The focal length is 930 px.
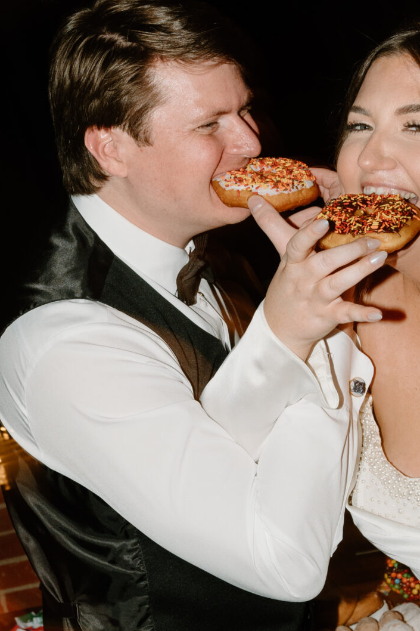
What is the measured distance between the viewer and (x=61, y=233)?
6.14 feet

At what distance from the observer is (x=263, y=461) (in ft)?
4.93

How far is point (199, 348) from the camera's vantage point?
1827 mm

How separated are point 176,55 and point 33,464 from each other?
0.85m

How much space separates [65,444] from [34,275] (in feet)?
1.22

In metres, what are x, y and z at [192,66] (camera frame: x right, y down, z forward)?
(-0.04, -0.49, 1.86)

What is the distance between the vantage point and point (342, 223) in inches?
60.1

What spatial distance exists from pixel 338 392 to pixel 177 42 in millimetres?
775

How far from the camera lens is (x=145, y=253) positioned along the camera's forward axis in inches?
72.8

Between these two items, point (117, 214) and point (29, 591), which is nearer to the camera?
point (117, 214)

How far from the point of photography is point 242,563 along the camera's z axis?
1.45 metres

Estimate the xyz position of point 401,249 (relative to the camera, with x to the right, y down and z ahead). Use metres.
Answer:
(0.34, -0.11, 1.65)

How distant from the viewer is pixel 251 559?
1.44 metres

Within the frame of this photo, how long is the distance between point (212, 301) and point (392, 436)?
20.2 inches

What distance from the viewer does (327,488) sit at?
150 centimetres

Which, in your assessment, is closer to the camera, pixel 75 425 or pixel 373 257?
pixel 373 257

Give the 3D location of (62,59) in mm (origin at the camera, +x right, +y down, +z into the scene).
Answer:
(-310, -535, 1969)

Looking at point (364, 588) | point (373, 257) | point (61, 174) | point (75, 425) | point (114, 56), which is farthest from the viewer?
point (61, 174)

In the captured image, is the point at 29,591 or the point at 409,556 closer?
the point at 409,556

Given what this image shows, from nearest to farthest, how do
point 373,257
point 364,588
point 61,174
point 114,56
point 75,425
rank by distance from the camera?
point 373,257 → point 75,425 → point 114,56 → point 364,588 → point 61,174

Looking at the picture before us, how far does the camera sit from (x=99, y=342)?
5.33 feet

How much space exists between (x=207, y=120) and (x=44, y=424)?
0.68 metres

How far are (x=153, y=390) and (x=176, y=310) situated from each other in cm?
31
